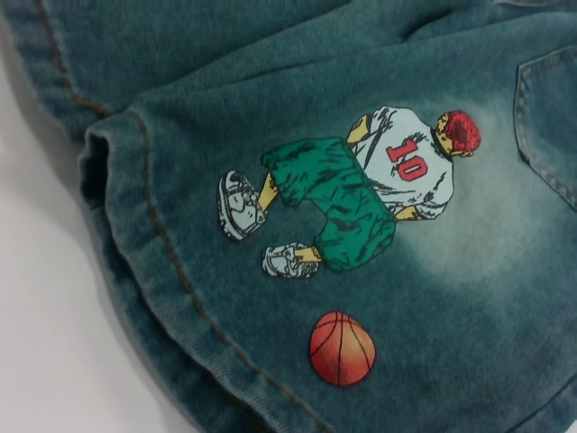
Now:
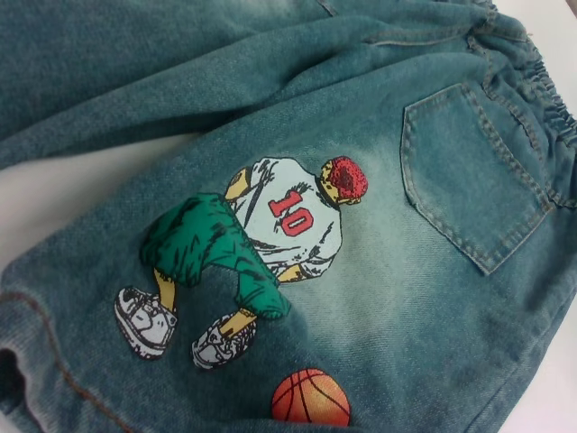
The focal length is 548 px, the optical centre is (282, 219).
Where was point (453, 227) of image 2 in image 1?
[567, 185]
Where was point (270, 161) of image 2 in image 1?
[389, 109]
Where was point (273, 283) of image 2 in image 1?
[391, 221]
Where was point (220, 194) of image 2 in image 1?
[342, 138]
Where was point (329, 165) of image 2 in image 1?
[445, 118]
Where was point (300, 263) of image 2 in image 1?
[415, 205]
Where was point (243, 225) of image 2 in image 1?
[363, 167]
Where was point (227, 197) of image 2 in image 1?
[349, 140]
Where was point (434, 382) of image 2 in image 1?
[544, 327]
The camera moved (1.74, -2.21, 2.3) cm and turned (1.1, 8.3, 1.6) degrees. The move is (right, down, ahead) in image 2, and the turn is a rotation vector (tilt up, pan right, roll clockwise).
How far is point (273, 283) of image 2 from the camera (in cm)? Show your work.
In image 1: (391, 221)
Lens distortion: small
Without the rotation = (391, 221) rotated by (-1.1, -8.3, -1.6) degrees = (310, 230)
Disparity in y = 230 - 283 = -53 px
Pixels from centre = 230 - 219 = 11 px
Depth = (focal length × move down - pixels from centre × move ahead) / disparity = (548 × (-2.21) - 11 × 2.3) / (-53) = (-1211.08 - 25.3) / (-53) = -1236.38 / (-53) = 23.3 cm
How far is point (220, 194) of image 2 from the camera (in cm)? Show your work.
In image 1: (342, 138)
Lens distortion: small
Without the rotation = (342, 138) rotated by (-1.1, -8.3, -1.6) degrees = (260, 149)
Disparity in y = 149 - 194 = -45 px
Pixels from centre = 149 - 219 = -70 px
Depth = (focal length × move down - pixels from centre × move ahead) / disparity = (548 × (-2.21) - (-70) × 2.3) / (-45) = (-1211.08 - (-161)) / (-45) = -1050.08 / (-45) = 23.3 cm
